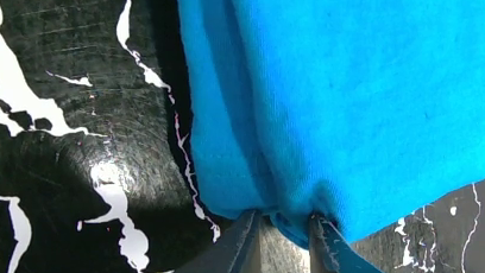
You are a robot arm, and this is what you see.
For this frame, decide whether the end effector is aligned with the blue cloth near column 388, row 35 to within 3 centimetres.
no

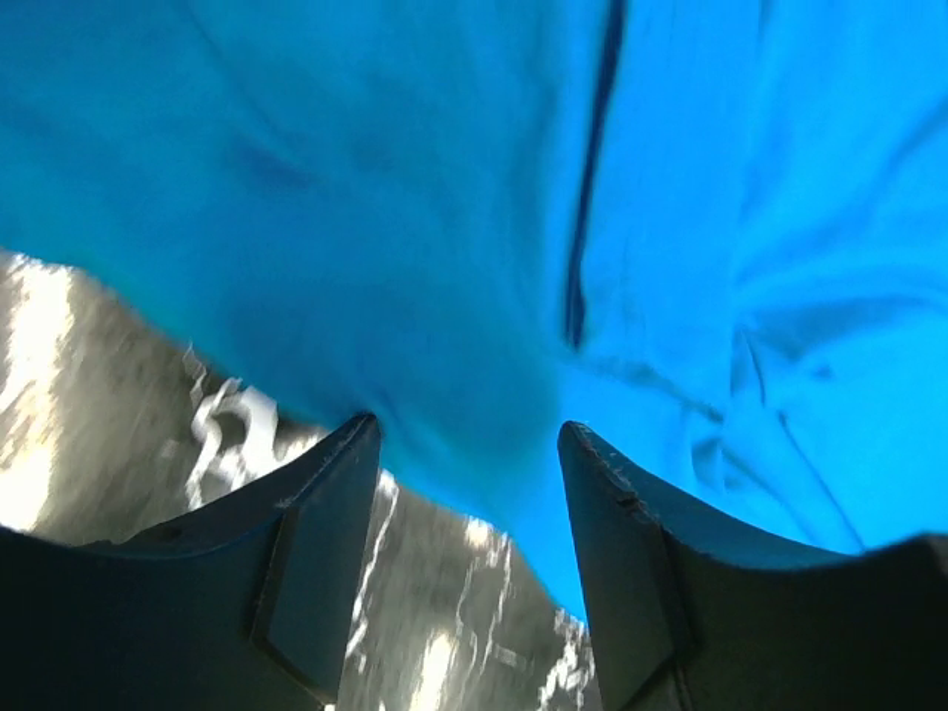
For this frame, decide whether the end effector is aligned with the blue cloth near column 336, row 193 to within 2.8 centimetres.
no

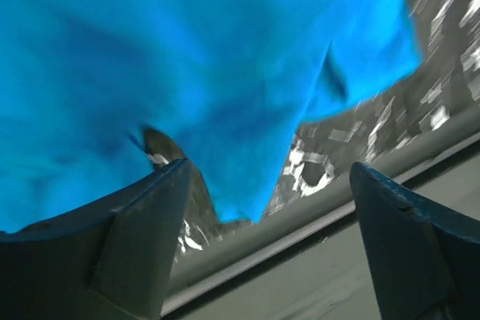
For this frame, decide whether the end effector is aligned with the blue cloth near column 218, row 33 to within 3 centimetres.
no

